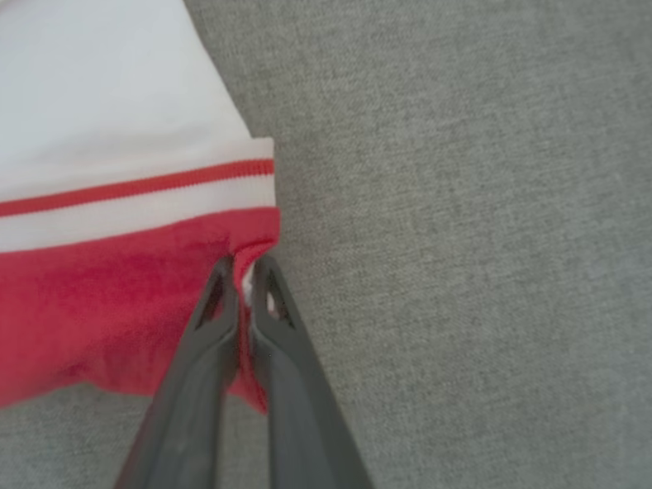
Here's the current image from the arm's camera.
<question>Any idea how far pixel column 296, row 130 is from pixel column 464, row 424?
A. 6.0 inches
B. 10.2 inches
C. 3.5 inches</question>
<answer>C</answer>
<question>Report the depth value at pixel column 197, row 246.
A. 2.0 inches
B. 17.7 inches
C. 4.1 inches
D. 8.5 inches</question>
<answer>C</answer>
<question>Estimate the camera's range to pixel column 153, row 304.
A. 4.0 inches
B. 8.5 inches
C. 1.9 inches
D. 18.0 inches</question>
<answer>A</answer>
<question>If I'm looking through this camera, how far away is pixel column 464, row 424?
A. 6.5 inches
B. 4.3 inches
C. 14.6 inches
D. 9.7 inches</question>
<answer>B</answer>
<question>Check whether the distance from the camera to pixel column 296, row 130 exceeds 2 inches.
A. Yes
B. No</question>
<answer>A</answer>
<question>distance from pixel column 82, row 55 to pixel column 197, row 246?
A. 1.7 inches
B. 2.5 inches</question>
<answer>B</answer>
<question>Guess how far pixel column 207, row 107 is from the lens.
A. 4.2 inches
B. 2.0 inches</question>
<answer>A</answer>
